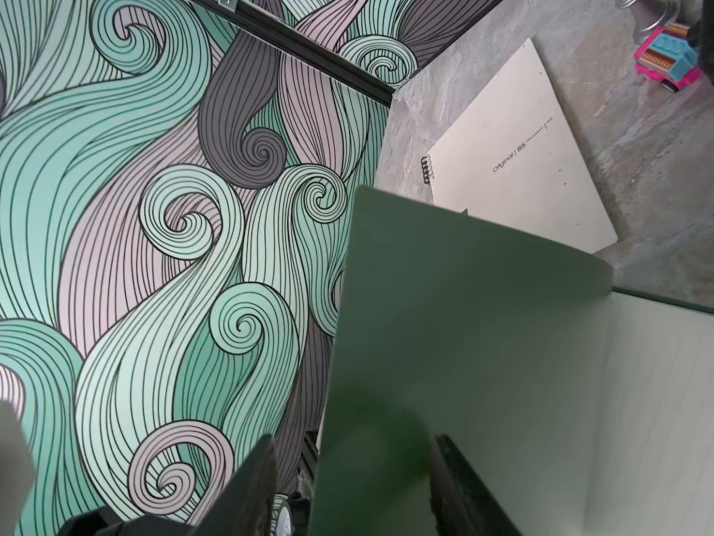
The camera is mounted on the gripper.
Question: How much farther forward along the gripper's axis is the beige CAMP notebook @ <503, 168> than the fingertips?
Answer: 0.317 m

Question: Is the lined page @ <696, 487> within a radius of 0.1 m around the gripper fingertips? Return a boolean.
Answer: false

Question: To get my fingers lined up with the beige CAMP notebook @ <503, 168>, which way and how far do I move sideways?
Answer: 0.173 m right

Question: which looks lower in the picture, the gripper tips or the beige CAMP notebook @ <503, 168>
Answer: the gripper tips

